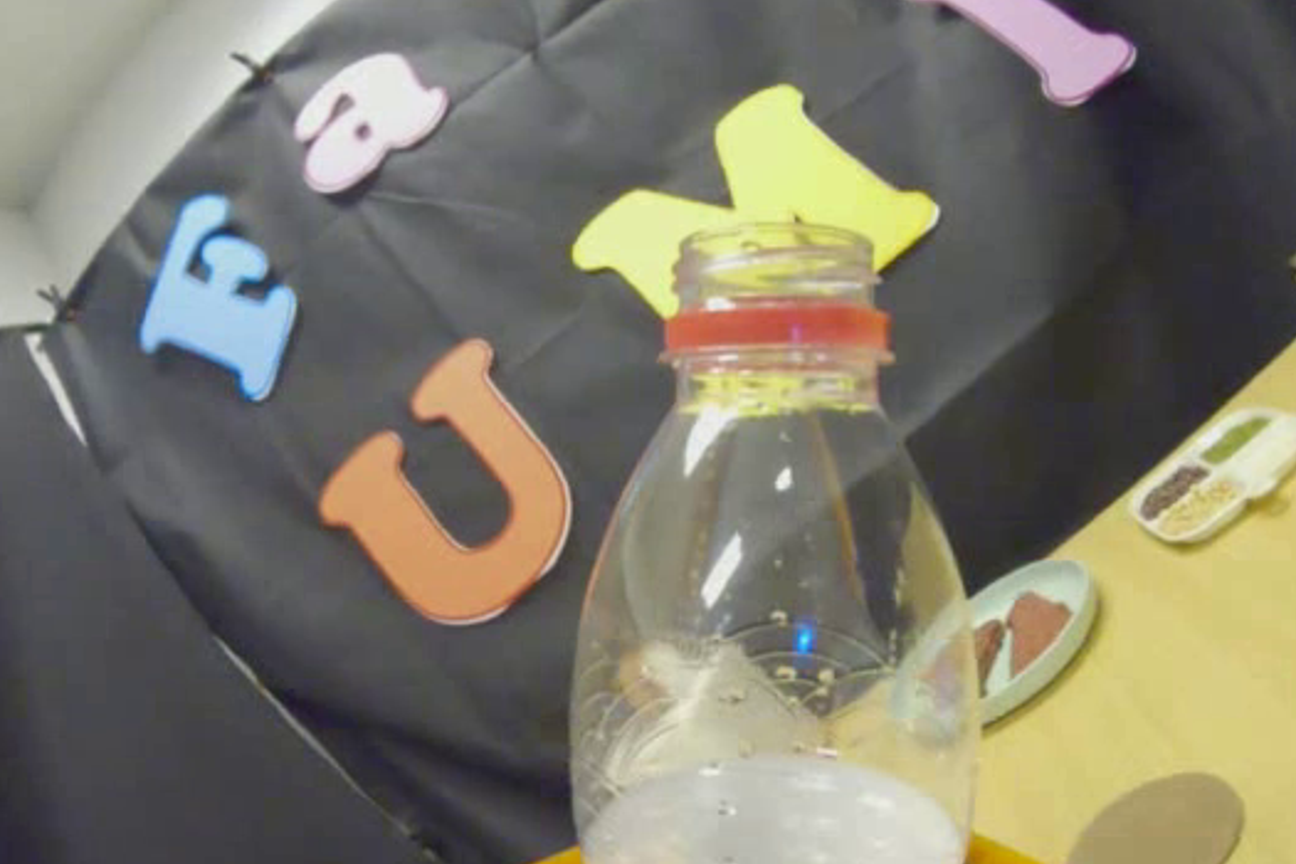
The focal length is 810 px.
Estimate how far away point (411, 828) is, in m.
0.936
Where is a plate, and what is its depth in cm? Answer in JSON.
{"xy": [1050, 583], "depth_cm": 65.3}
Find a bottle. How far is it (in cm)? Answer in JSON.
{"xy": [776, 670], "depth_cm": 9.5}
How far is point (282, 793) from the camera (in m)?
0.832
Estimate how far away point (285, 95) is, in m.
0.912
